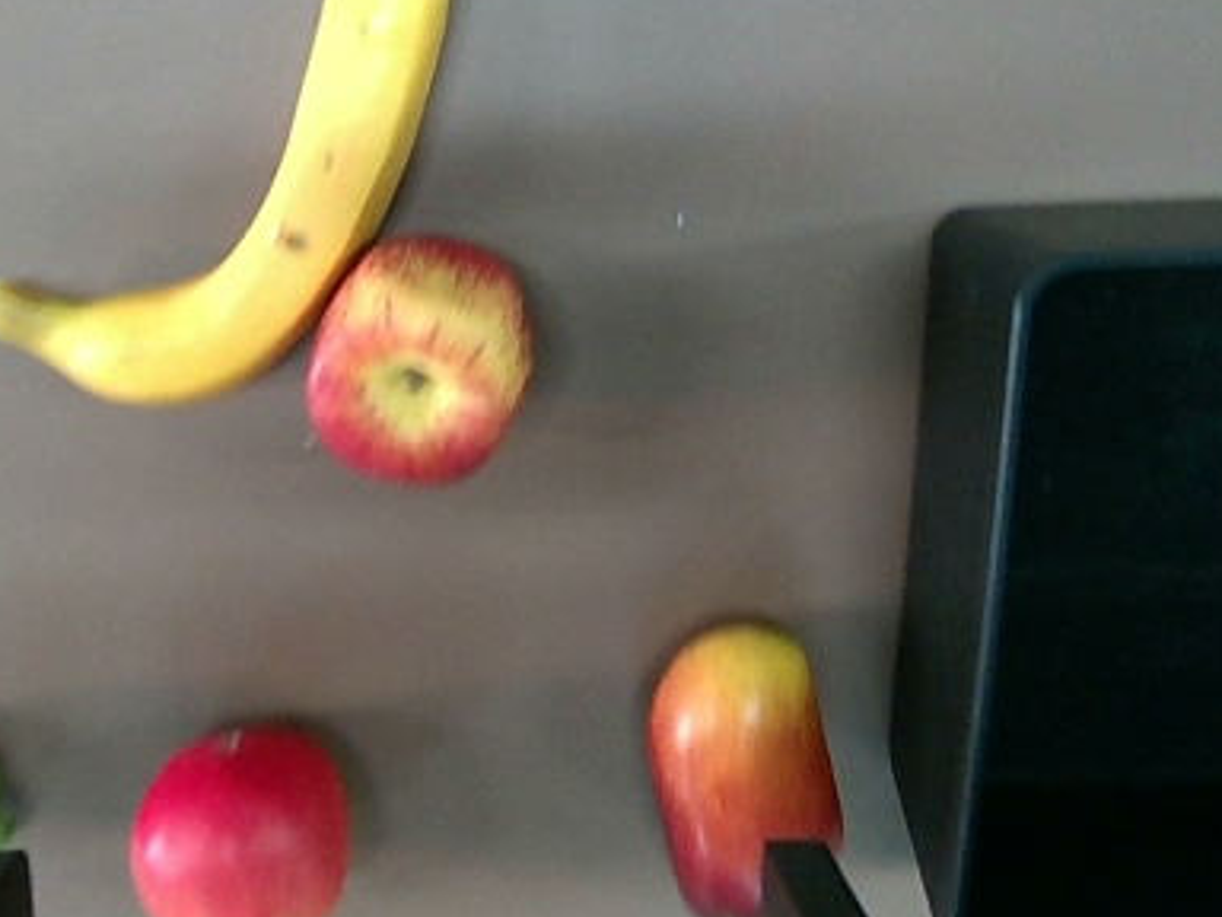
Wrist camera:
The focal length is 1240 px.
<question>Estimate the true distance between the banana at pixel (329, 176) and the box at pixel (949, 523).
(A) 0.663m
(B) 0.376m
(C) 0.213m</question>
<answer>(C)</answer>
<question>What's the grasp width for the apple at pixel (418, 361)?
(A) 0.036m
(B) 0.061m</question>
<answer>(B)</answer>
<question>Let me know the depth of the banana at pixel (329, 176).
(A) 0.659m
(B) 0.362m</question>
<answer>(B)</answer>
